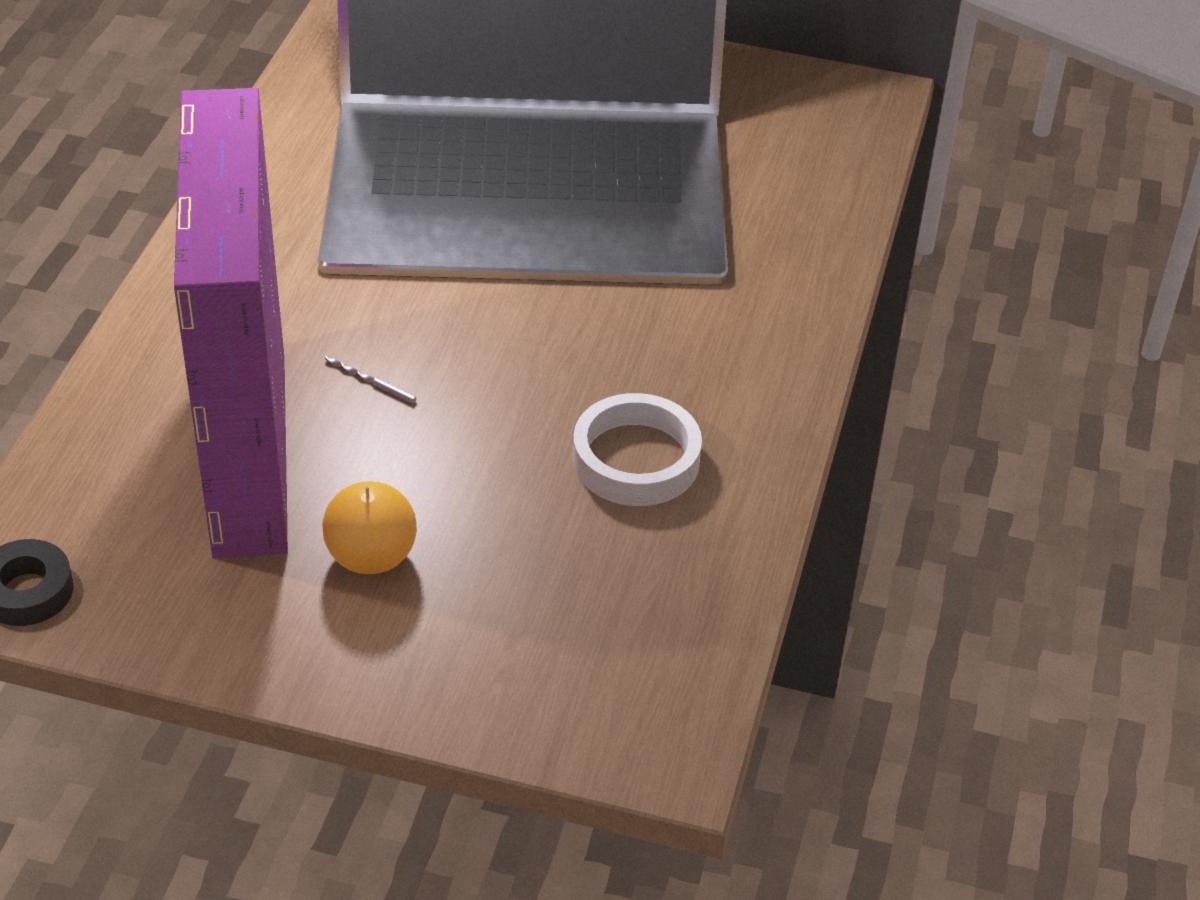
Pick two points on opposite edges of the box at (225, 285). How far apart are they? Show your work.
True span ≈ 32.9 cm
Edges: (207, 90), (251, 555)
Span in the image = √((251 − 207)² + (555 − 90)²) = 467 px
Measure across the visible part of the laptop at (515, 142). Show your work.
True span ≈ 33.6 cm
Edges: (335, 142), (719, 142)
Span in the image = 719 − 335 = 384 px
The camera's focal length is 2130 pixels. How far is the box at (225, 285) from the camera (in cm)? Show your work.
Depth = focal length × true span / span in the image = 2130 × 32.9 / 467 = 150.1 cm
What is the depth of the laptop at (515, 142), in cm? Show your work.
Depth = focal length × true span / span in the image = 2130 × 33.6 / 384 = 186.4 cm
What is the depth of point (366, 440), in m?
1.62
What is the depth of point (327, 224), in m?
1.78
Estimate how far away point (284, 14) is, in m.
3.63
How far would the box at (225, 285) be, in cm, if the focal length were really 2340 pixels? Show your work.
Depth = focal length × true span / span in the image = 2340 × 32.9 / 467 = 164.9 cm
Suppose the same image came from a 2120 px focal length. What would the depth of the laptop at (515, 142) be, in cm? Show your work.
Depth = focal length × true span / span in the image = 2120 × 33.6 / 384 = 185.5 cm
